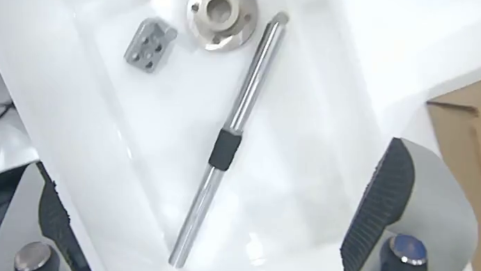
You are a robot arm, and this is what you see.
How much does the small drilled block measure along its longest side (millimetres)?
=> Along its longest axis, the small drilled block measures 45 mm.
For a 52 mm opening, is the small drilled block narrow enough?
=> yes
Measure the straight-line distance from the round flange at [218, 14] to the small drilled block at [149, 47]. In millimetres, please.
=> From the round flange to the small drilled block it is 63 mm.
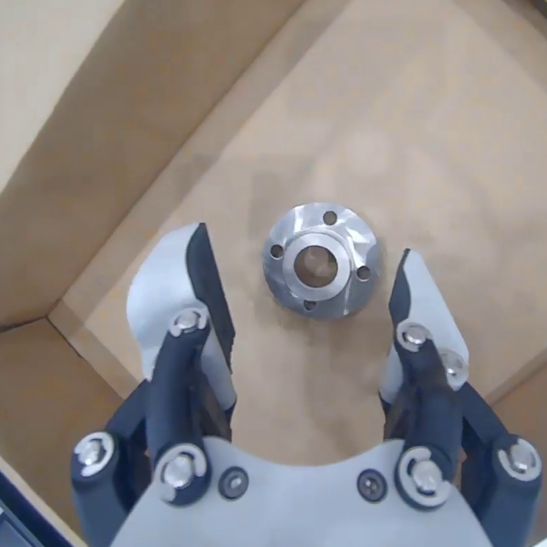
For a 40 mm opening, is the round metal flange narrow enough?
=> no
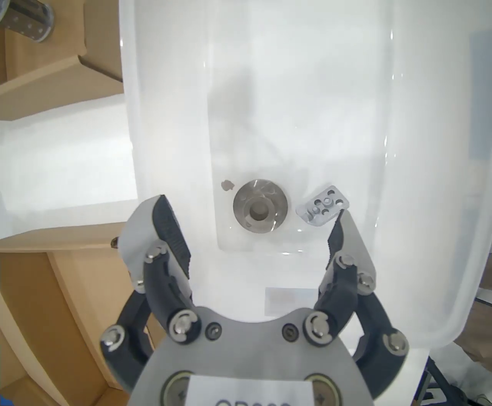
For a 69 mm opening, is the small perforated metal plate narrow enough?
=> yes
